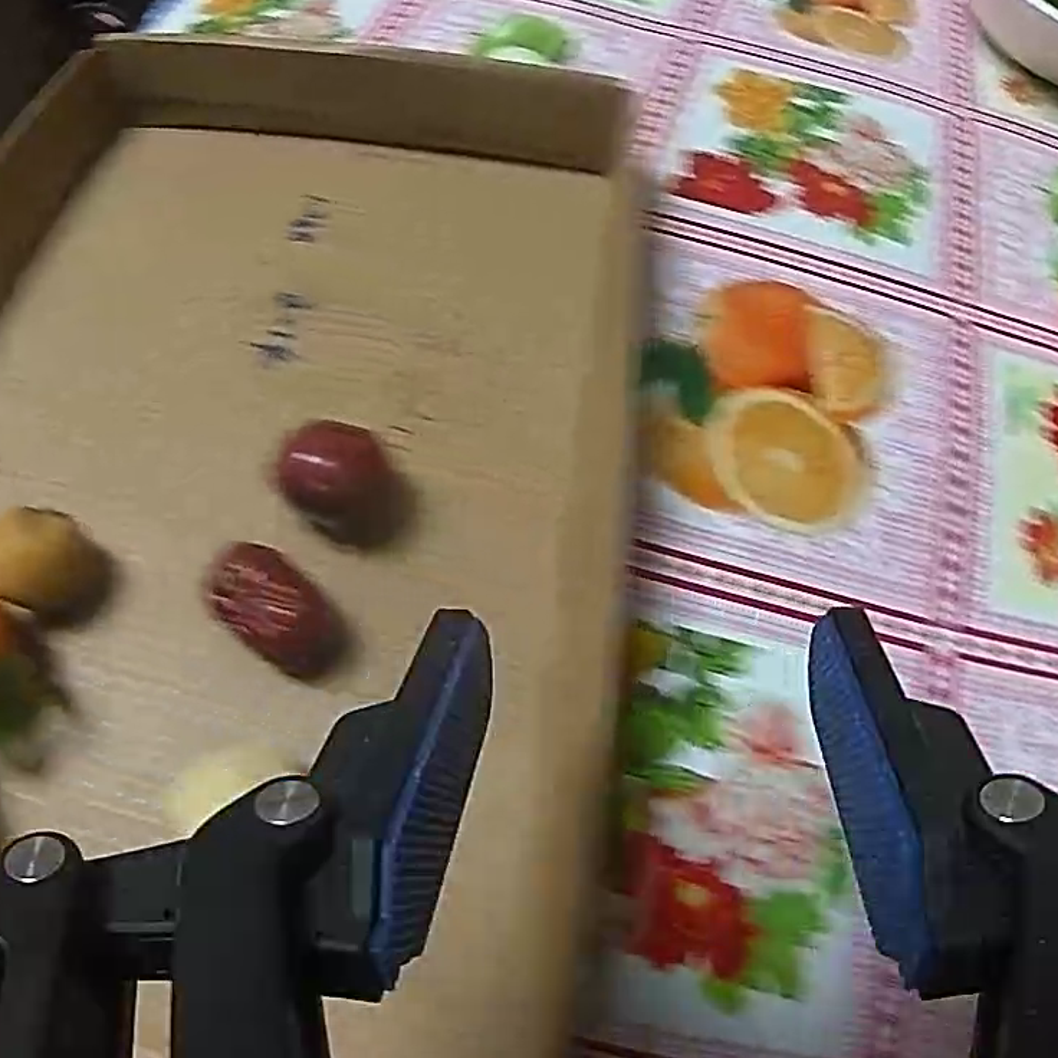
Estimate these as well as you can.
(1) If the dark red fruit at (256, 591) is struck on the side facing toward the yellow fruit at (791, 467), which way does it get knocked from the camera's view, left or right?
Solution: Left
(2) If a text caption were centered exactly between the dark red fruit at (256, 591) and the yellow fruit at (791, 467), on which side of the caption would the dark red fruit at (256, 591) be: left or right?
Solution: Left
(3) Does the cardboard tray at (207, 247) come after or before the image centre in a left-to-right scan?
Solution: Before
